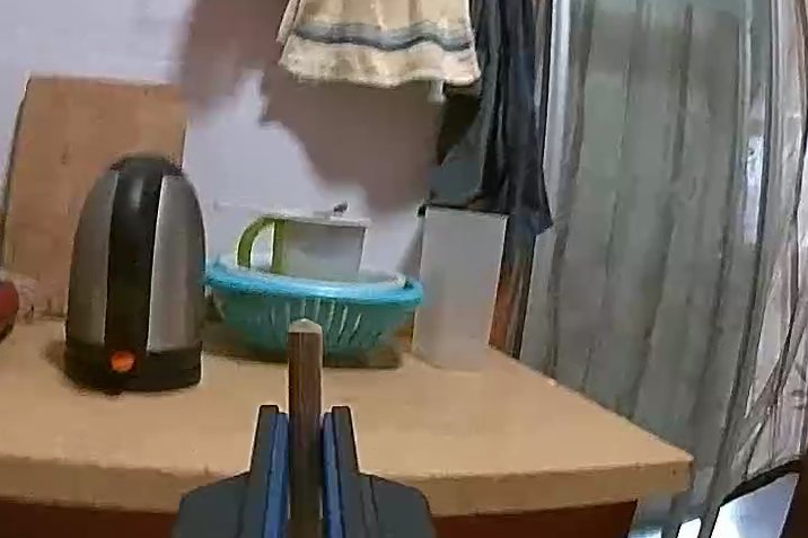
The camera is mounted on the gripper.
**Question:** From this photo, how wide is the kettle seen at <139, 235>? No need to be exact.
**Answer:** approximately 14 cm

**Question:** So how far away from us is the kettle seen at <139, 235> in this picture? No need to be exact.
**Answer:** approximately 64 cm

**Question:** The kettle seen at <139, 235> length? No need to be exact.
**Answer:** approximately 23 cm

